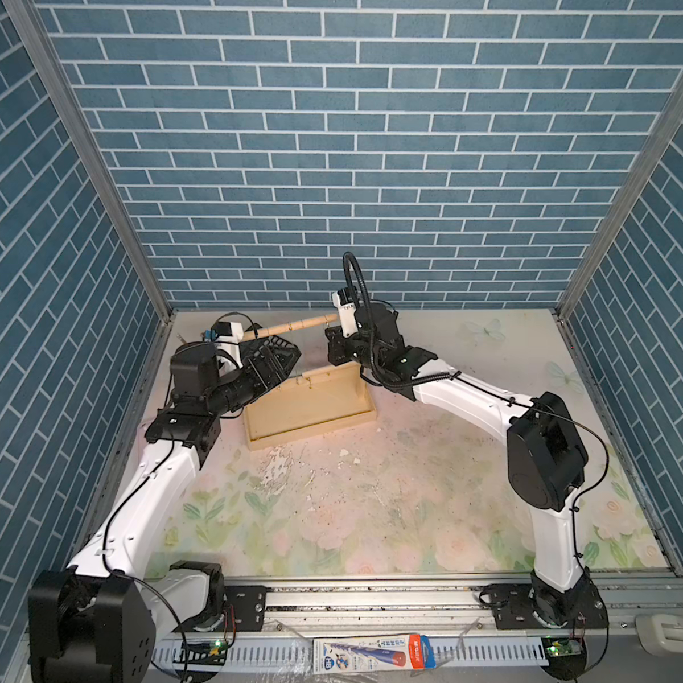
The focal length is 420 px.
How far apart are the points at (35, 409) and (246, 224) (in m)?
0.596
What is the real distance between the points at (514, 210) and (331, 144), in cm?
46.7
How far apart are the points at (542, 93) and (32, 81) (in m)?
0.949
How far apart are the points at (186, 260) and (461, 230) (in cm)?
73.2
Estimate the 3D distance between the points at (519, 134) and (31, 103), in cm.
94.0
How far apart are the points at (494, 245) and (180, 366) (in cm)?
85.4
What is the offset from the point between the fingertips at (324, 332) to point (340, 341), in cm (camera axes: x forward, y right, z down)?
-9.5, 3.5, 2.2
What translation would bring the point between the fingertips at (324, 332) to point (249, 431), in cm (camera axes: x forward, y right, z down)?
6.4, -17.7, 22.4
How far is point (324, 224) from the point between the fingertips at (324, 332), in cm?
31.4
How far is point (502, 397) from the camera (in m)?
0.570
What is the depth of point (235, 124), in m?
0.862
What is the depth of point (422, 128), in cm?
87.0
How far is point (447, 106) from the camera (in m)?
0.836
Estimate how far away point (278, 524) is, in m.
0.853
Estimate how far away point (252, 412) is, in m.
1.012
